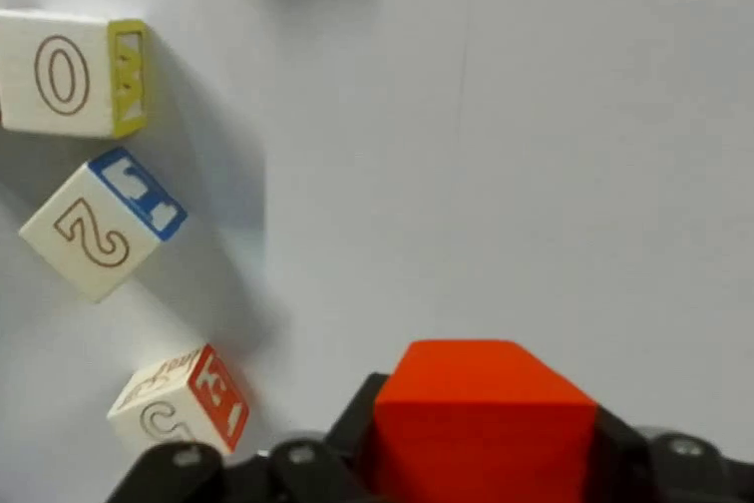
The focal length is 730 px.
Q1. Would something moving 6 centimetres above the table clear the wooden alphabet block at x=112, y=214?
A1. yes

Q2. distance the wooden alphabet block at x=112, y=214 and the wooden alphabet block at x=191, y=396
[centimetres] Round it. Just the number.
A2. 6

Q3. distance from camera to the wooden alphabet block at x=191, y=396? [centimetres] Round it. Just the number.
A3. 23

